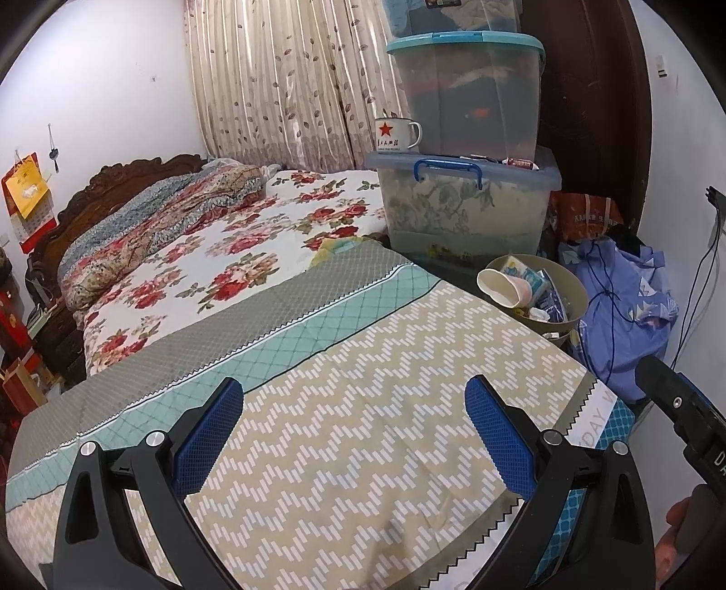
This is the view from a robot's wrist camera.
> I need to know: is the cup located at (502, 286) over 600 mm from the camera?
no
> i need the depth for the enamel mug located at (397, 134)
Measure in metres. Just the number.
0.555
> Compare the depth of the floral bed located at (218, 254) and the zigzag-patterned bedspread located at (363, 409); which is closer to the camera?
zigzag-patterned bedspread
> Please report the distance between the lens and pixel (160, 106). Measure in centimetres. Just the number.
144.9
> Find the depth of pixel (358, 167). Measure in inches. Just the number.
55.0
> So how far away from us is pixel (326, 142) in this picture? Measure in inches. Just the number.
54.5
